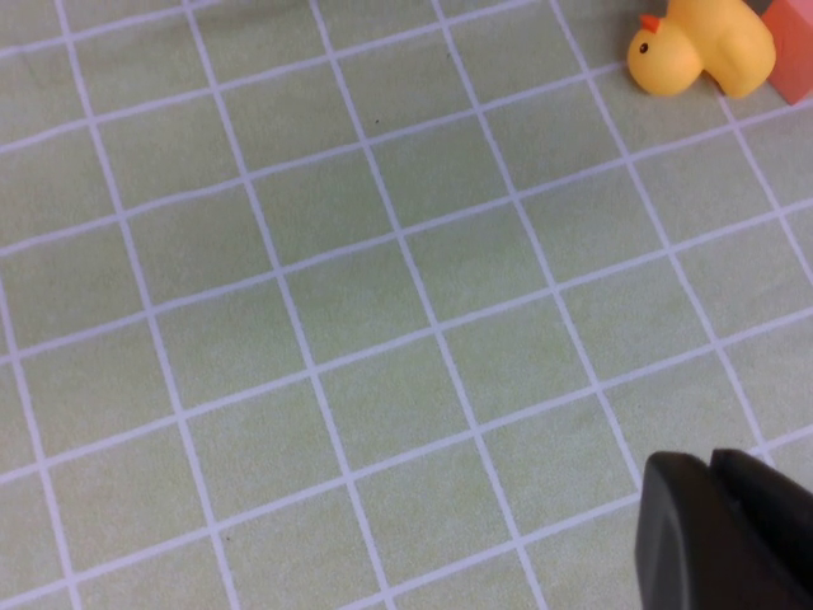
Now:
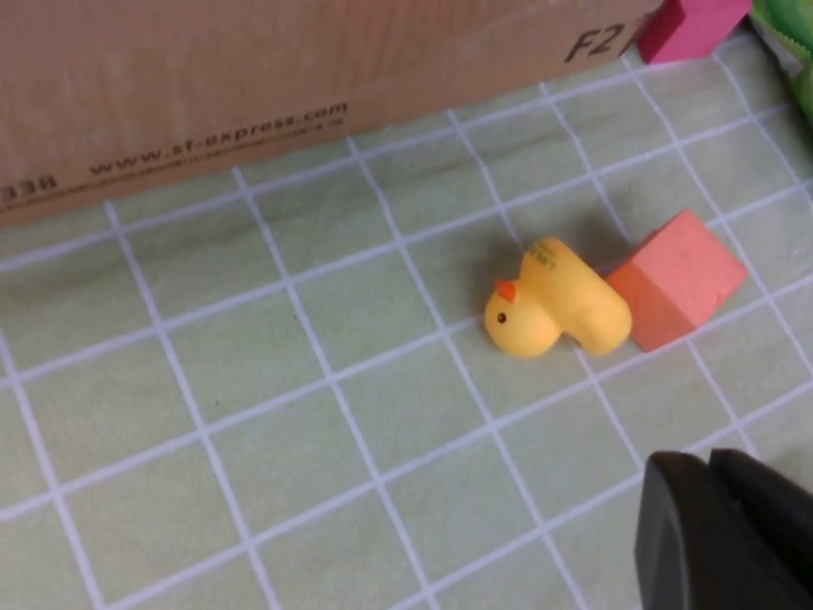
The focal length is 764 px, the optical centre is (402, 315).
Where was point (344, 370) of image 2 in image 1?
[490, 102]
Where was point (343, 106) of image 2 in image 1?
out of view
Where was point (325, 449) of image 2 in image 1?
[469, 166]
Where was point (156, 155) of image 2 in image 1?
out of view
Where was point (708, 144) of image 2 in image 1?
out of view
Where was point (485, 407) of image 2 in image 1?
[622, 142]
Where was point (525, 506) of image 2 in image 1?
[653, 229]
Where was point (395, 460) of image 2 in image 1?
[532, 181]
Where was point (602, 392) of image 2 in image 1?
[742, 137]
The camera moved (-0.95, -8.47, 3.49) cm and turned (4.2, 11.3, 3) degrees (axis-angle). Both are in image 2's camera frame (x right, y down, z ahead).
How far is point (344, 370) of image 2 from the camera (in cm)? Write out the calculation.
Match in image 1: (490, 102)
Lens distortion: small
Without the rotation = (490, 102) rotated by (-4.2, -11.3, -3) degrees = (329, 161)
Disparity in y = 161 − 370 = -209 px
Pixels from centre = 161 − 315 = -154 px
Depth = (focal length × move down − pixels from centre × move ahead) / disparity = (764 × (-8.47) − (-154) × 3.49) / (-209) = (-6471.08 − (-537.46)) / (-209) = -5933.62 / (-209) = 28.4 cm
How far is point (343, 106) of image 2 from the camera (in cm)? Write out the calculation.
Match in image 1: out of view, so can't triangulate
Estimated depth ≈ 29.3 cm
